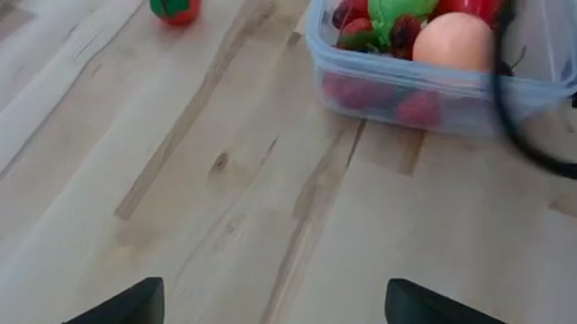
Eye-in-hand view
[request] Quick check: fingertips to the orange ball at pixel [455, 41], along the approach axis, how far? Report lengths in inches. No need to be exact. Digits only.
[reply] 8
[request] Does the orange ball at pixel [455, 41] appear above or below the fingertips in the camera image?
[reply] above
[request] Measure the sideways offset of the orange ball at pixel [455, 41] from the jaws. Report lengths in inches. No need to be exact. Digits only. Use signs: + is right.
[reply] 5
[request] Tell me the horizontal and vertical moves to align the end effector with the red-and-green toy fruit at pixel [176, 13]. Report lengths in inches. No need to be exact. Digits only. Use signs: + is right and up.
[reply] (-3, 4)
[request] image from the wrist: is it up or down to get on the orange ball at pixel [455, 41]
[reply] up
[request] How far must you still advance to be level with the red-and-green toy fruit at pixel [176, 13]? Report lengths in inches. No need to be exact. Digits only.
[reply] 12
